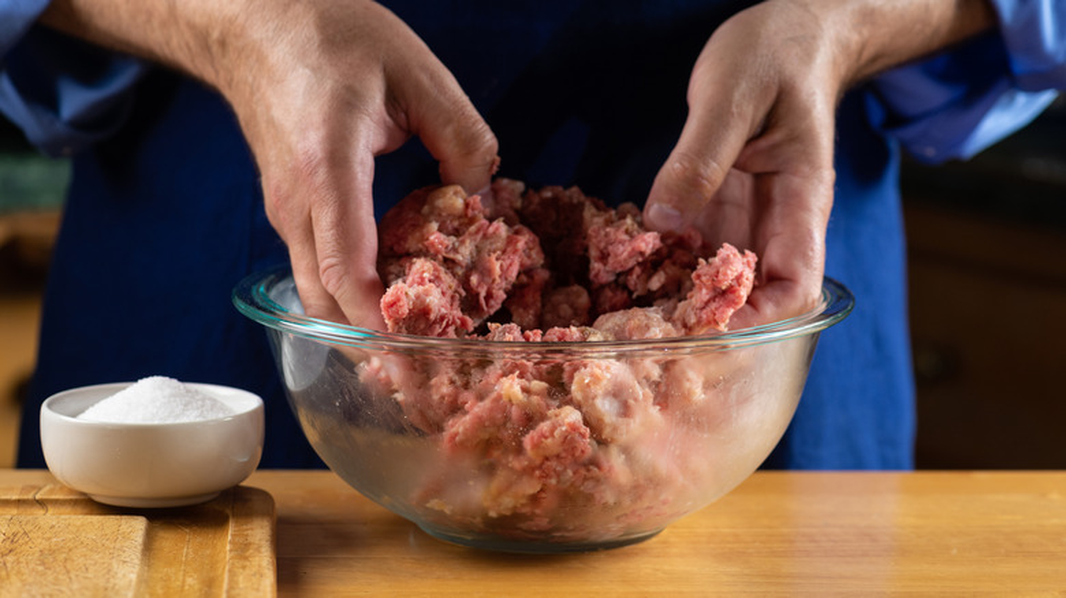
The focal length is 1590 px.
Determine the physical width of the raw ground meat. A rough figure will do. 159 millimeters
Along whichever side is longest, how long is the clear glass bowl rim? A rough figure will do. 252 millimeters
how long is the thing, the white ceramic bowl near (151, 448)
A rough figure will do. 94 millimeters
